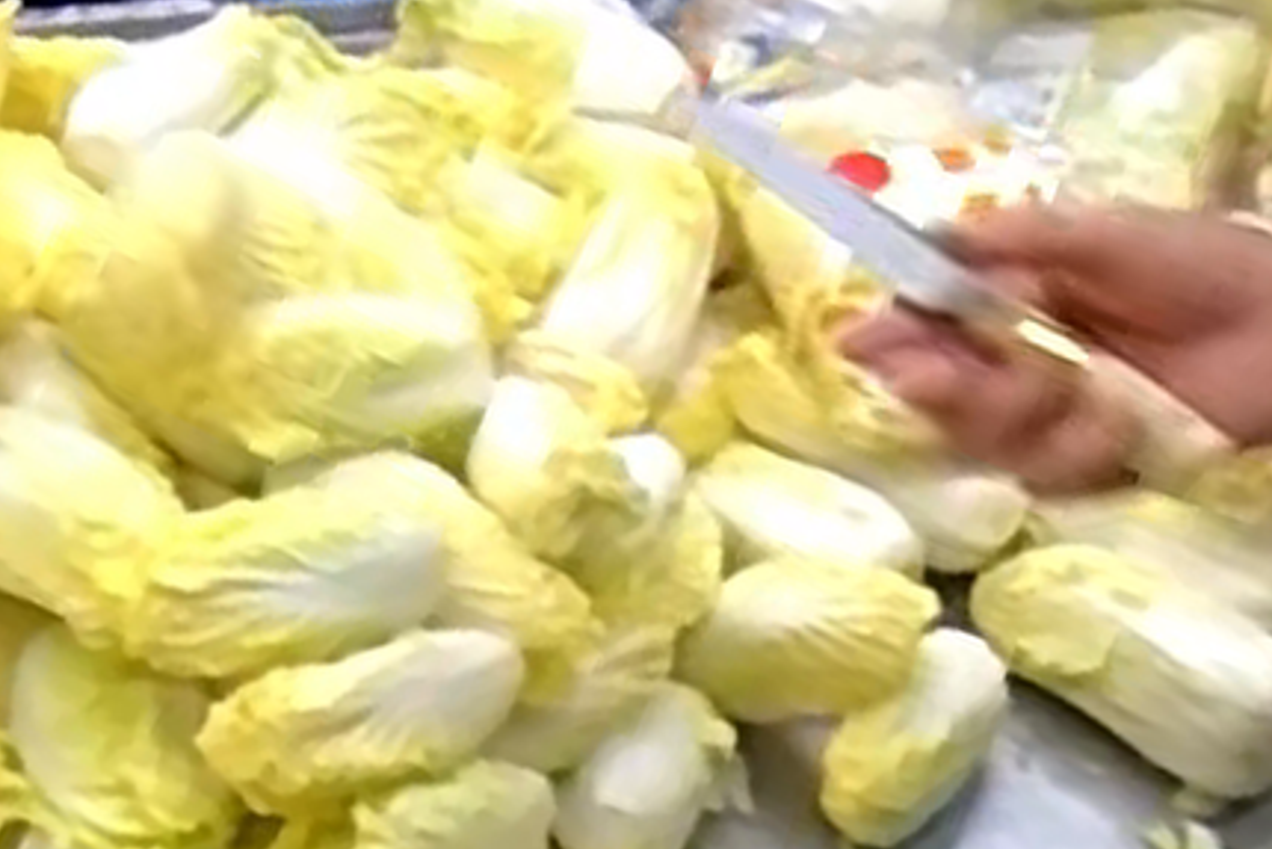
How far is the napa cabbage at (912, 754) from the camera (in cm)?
92.5
